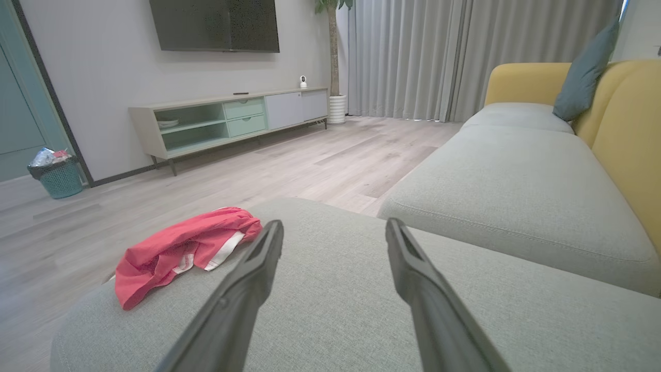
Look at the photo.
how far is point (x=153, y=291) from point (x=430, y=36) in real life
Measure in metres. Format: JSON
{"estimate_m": 3.94}

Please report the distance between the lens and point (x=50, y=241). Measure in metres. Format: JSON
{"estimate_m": 1.20}

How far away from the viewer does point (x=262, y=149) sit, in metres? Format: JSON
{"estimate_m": 2.52}

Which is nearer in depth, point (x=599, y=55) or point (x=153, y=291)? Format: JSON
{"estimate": "point (x=153, y=291)"}

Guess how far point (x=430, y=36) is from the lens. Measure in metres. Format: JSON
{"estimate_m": 3.18}

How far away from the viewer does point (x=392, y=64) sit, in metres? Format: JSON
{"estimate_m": 3.59}

